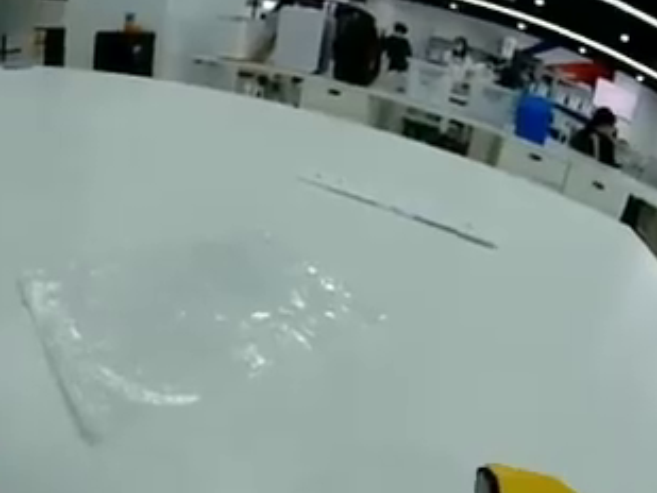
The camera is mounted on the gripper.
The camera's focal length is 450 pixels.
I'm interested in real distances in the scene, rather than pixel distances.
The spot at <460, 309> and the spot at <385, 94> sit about 2.4 m from each other.
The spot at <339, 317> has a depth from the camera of 0.4 m.
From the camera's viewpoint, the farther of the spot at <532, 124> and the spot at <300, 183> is the spot at <532, 124>.
